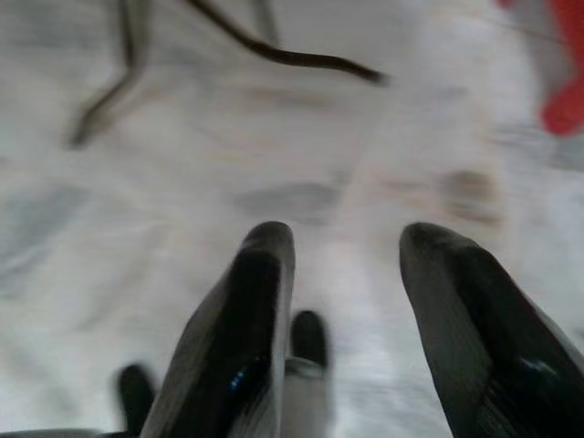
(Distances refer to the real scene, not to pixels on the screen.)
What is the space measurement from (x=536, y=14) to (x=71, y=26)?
41.12 inches

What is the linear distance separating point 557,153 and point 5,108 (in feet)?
3.942

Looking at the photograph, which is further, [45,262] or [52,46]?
[52,46]

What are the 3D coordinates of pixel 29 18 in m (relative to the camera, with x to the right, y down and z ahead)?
(-0.632, -0.467, 0.884)

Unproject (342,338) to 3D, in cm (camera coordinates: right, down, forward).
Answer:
(8.3, 21.1, 63.1)

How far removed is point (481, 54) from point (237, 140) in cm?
55.0

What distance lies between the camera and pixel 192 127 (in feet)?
2.611

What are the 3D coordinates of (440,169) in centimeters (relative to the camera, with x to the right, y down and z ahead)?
(29.8, -9.2, 75.5)

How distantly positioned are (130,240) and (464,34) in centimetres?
83.1

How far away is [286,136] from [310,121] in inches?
2.42

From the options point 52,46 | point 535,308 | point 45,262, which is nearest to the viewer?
point 535,308

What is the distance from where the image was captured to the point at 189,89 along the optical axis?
2.667ft

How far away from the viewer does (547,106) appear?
755 mm

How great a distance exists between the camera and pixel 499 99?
772 millimetres

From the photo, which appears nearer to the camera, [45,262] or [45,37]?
[45,262]

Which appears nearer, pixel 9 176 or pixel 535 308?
pixel 535 308

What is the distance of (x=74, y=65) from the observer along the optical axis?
845 mm

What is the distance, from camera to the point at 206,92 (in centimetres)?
80.9

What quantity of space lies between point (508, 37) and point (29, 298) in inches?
44.53

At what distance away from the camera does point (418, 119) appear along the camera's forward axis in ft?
2.540

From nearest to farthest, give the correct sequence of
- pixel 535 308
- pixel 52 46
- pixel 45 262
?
pixel 535 308 < pixel 45 262 < pixel 52 46

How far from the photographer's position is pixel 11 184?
31.45 inches

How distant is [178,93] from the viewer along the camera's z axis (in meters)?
0.812
